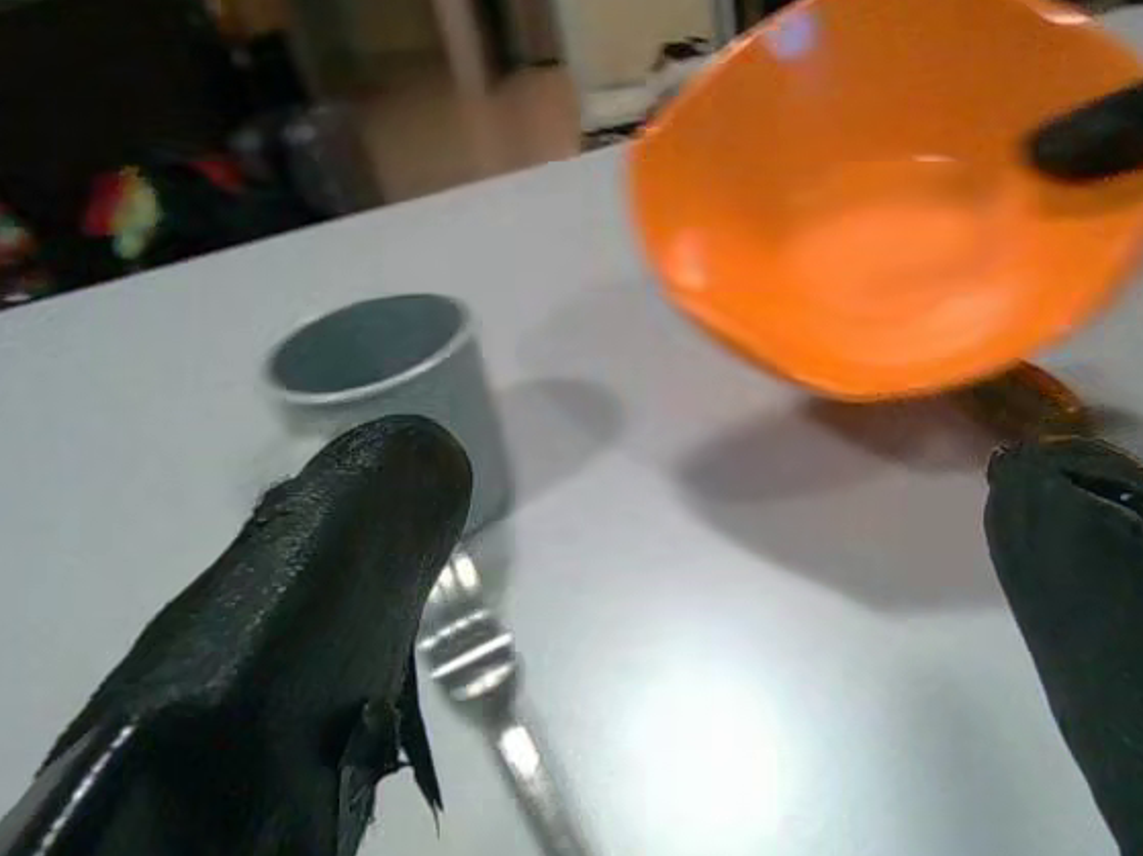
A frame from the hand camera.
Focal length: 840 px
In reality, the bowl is 0.182 m wide.
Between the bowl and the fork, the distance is 0.257 m.
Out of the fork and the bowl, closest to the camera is the fork.
